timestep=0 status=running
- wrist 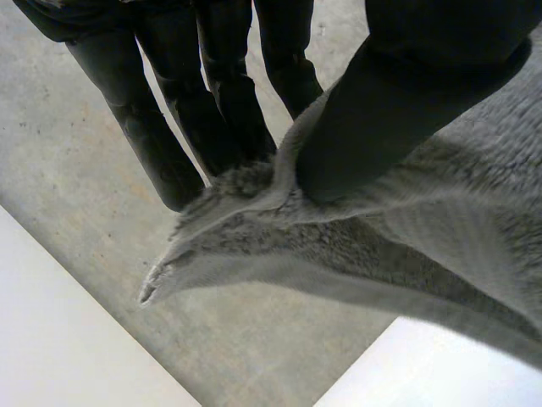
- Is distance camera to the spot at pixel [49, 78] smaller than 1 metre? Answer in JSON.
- {"result": true}
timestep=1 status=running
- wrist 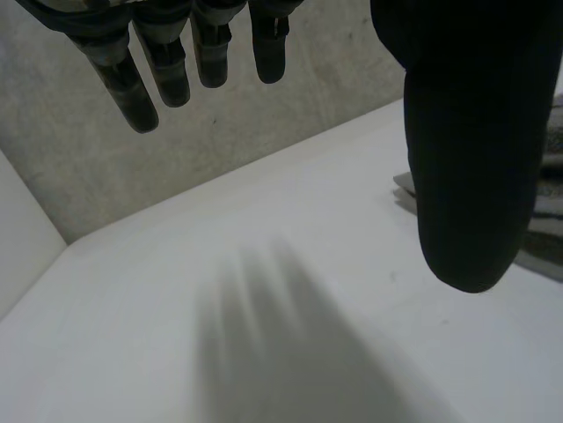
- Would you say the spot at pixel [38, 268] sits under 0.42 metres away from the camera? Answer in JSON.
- {"result": false}
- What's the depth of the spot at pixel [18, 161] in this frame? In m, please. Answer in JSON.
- {"result_m": 0.614}
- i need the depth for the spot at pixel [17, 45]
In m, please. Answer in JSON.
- {"result_m": 0.561}
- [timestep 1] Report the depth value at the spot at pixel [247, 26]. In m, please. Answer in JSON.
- {"result_m": 0.626}
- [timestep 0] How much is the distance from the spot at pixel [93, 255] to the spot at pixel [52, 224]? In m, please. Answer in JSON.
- {"result_m": 0.101}
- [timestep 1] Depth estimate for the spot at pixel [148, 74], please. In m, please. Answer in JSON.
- {"result_m": 0.613}
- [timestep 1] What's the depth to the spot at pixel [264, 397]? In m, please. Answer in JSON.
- {"result_m": 0.173}
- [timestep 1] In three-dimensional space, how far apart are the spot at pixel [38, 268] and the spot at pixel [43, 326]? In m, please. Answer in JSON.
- {"result_m": 0.228}
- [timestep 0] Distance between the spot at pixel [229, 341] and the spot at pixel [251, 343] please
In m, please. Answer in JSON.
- {"result_m": 0.049}
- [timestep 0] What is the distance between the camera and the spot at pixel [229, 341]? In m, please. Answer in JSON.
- {"result_m": 0.590}
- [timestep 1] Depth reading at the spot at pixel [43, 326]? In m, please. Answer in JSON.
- {"result_m": 0.368}
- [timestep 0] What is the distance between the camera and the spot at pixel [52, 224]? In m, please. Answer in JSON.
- {"result_m": 0.655}
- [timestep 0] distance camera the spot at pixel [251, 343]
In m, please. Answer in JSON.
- {"result_m": 0.563}
